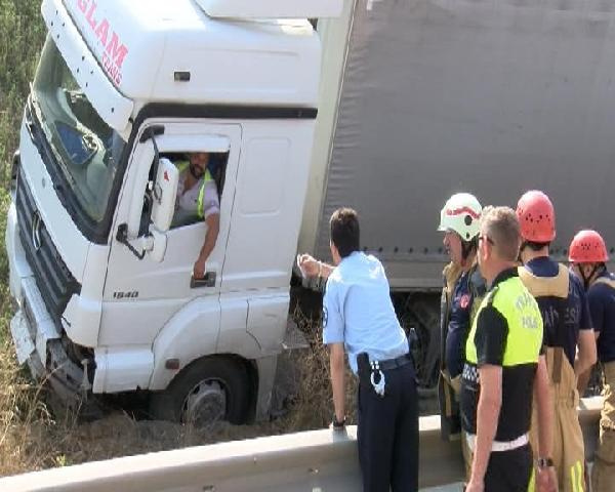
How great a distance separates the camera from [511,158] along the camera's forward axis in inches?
302

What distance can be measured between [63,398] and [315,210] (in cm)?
223

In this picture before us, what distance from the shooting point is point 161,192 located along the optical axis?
5.59 m

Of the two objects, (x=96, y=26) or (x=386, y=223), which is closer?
(x=96, y=26)

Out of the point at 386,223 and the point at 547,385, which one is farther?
the point at 386,223

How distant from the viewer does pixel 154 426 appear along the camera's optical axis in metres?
6.12

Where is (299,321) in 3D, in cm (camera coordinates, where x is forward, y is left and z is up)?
(714, 6, -56)

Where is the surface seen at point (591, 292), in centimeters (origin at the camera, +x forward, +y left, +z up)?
(492, -145, -24)

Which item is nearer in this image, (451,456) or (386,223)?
(451,456)

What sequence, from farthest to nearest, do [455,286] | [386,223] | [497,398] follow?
[386,223] > [455,286] > [497,398]

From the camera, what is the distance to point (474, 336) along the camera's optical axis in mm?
3900

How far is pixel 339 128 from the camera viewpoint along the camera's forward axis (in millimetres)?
6883

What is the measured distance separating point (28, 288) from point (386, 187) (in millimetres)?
2690

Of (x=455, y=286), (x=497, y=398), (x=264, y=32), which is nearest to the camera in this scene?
(x=497, y=398)

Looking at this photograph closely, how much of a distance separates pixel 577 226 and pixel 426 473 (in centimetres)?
395

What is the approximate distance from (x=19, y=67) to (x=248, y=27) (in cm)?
666

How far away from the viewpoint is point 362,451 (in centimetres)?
455

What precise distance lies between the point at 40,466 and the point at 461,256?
2.64m

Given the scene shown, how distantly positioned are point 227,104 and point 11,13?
7759 millimetres

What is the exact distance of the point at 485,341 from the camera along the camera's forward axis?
3811mm

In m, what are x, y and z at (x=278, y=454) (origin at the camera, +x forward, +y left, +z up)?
(4.39, 0.13, -0.95)

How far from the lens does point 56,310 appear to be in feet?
19.9

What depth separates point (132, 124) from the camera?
5602 millimetres
